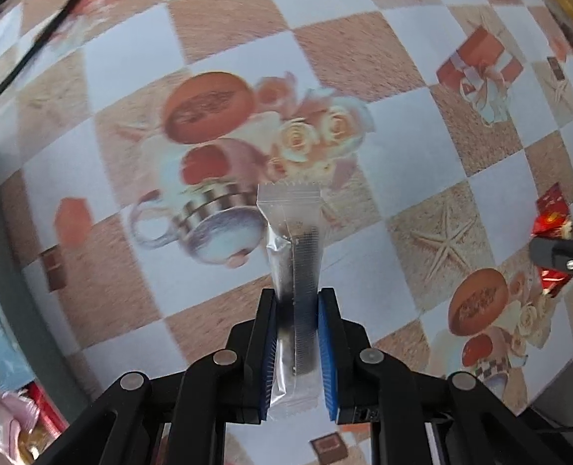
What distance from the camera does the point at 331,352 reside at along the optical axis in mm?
81

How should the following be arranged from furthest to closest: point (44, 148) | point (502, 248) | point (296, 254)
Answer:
point (502, 248) > point (44, 148) > point (296, 254)

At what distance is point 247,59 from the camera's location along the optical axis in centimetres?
14.8

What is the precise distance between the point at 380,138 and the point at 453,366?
0.478ft

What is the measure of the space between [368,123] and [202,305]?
0.421 ft

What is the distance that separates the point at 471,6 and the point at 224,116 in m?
0.216

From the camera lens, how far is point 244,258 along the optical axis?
0.149 metres

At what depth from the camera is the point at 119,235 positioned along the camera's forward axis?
144 mm

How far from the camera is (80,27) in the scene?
5.48 inches

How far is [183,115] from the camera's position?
0.146 metres

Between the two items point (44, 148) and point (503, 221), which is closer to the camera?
point (44, 148)

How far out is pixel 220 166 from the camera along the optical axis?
0.148 meters

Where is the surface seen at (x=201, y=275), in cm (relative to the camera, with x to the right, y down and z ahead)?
(-4.2, 2.2, 14.7)

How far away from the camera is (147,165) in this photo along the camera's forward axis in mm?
145

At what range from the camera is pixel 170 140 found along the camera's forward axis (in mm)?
146

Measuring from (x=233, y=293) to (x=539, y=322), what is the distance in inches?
8.63

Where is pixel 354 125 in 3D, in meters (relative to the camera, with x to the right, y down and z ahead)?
(0.036, -0.057, 0.152)

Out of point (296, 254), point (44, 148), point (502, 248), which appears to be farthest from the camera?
point (502, 248)

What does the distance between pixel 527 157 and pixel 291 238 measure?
0.184m

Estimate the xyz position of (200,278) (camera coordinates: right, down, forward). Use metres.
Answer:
(-0.043, 0.023, 0.147)

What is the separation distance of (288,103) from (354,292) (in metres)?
0.103

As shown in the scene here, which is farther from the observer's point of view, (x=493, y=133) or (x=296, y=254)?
(x=493, y=133)
